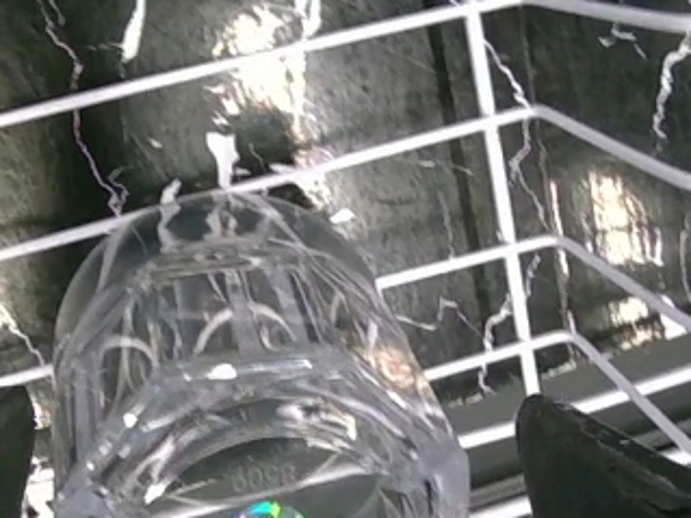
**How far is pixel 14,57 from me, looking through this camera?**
20.1 centimeters

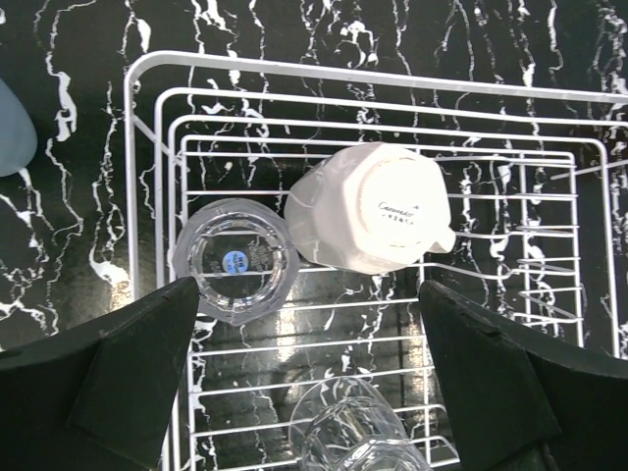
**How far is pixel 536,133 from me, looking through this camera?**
39.0 centimeters

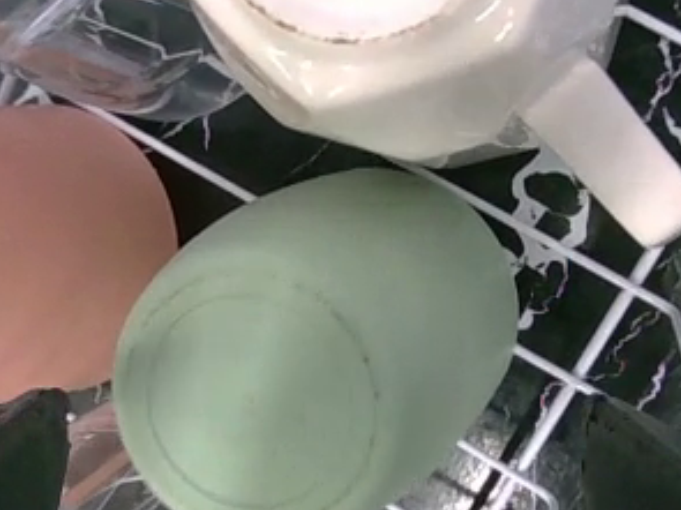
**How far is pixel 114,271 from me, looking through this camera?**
23.7 centimeters

